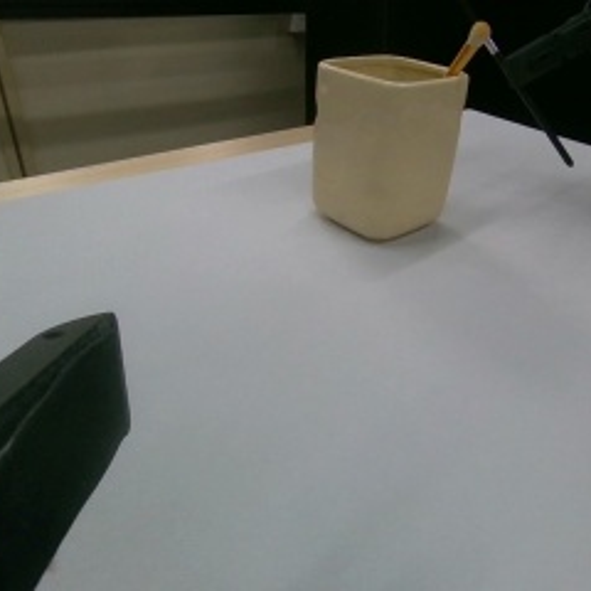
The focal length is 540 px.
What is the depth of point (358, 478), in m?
0.210
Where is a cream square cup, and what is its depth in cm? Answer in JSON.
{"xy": [390, 99], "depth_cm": 31.9}
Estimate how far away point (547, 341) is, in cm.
29.6
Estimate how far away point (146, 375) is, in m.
0.251
